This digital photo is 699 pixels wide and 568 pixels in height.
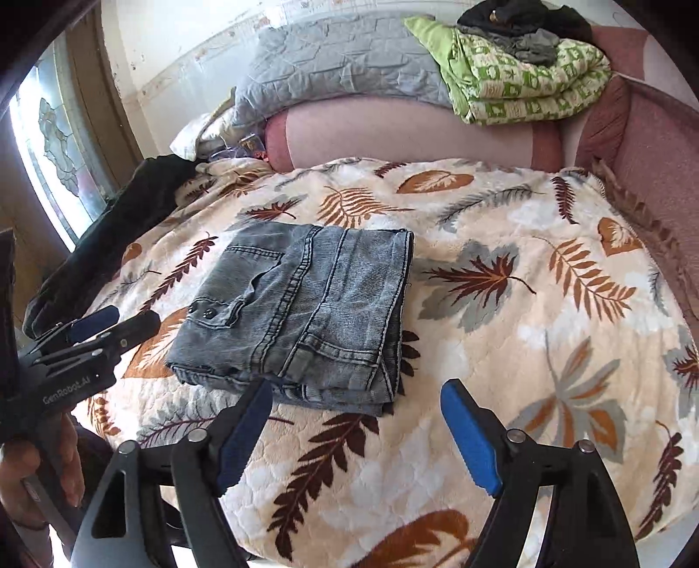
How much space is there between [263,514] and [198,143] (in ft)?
3.030

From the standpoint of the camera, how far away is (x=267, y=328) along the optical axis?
0.225m

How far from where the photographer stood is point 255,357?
192 millimetres

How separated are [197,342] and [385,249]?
0.658 feet

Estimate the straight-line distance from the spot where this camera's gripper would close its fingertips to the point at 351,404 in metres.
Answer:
0.081

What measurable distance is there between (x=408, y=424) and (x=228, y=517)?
0.587ft

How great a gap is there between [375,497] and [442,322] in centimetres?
16.9

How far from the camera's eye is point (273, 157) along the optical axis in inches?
25.59

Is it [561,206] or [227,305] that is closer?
[227,305]

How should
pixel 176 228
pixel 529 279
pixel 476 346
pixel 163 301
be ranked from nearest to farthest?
1. pixel 476 346
2. pixel 529 279
3. pixel 163 301
4. pixel 176 228

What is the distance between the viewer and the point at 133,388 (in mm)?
244

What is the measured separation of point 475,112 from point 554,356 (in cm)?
49.2

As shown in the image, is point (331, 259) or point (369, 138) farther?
point (369, 138)

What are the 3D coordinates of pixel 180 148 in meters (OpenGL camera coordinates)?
(-0.581, 0.532, -0.639)

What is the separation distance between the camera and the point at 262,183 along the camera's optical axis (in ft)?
1.973

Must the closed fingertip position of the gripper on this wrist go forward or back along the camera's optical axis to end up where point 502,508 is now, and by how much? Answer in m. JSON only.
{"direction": "back", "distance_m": 0.085}

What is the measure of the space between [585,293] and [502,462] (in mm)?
306

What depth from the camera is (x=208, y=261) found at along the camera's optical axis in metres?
0.395

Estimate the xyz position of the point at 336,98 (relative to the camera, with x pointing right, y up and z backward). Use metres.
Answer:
(-0.046, 0.526, -0.523)

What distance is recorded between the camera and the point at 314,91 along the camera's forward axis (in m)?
0.502

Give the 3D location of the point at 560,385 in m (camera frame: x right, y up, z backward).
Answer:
(0.184, -0.069, -0.181)

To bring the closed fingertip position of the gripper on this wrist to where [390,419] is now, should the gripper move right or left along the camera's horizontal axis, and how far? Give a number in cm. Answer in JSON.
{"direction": "right", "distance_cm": 2.7}

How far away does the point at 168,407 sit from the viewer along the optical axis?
22.6 cm

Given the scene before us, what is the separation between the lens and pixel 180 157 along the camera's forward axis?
2.148 feet

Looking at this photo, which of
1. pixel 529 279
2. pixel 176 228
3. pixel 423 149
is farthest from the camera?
pixel 423 149

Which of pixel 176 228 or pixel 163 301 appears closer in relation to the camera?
pixel 163 301

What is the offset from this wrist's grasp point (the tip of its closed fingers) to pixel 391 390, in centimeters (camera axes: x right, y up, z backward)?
(2.6, -2.4, -6.1)
